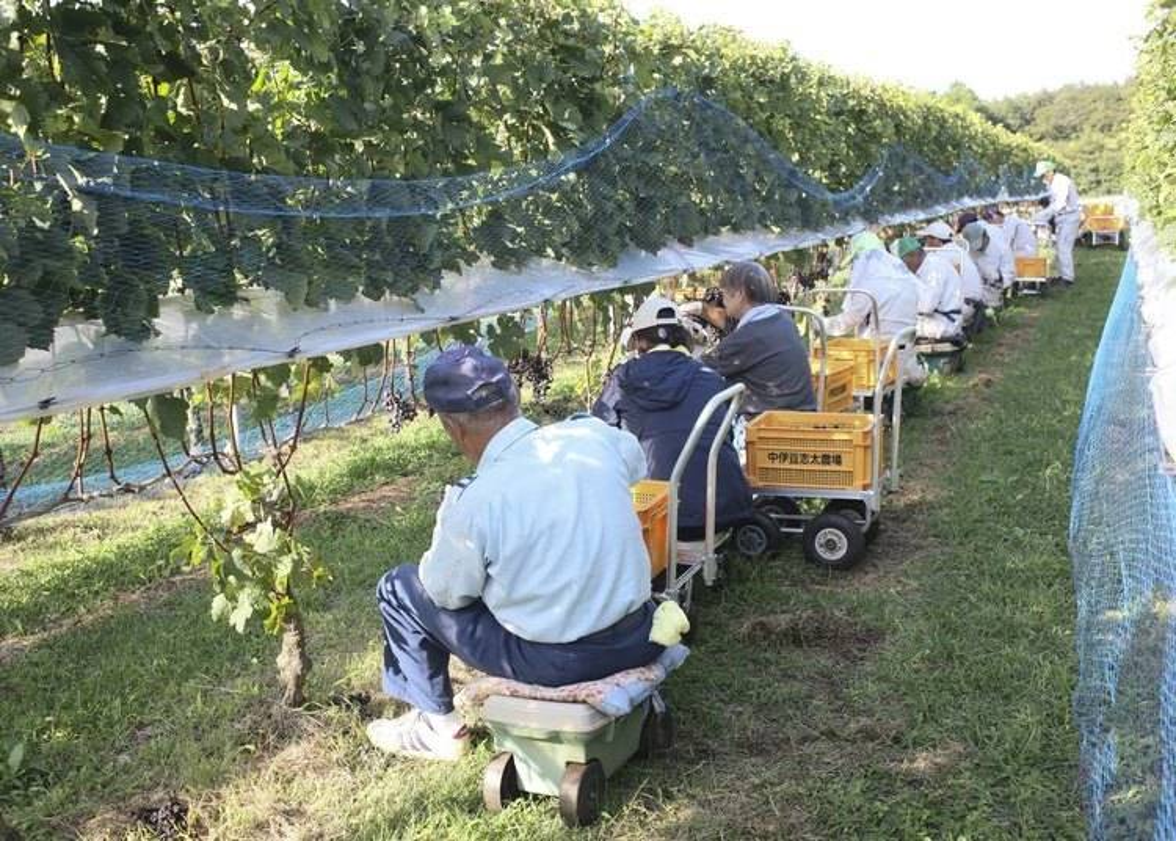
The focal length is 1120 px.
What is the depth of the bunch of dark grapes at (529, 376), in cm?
647.3
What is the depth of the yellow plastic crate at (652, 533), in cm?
394.5
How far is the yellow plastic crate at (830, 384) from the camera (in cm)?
677.7
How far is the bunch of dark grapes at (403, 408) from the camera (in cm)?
629.1
